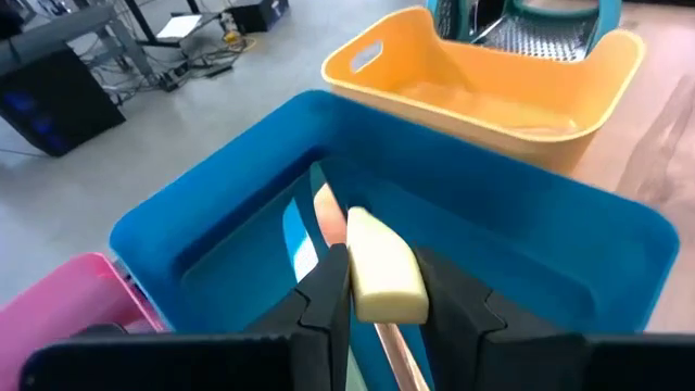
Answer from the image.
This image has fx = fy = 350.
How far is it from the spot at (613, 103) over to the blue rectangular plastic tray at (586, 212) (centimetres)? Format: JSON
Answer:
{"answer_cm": 6.2}
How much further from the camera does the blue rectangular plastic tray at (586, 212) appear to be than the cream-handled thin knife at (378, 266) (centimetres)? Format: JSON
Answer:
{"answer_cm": 10.5}
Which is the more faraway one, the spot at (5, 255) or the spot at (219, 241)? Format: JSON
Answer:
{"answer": "spot at (5, 255)"}
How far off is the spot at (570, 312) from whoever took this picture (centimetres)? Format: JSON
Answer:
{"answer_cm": 20.1}
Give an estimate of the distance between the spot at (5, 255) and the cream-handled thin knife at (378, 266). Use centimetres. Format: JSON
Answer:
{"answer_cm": 220.6}
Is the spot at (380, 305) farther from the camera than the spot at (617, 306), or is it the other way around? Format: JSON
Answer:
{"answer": "spot at (617, 306)"}
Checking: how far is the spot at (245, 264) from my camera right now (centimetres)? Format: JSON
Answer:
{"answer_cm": 26.0}
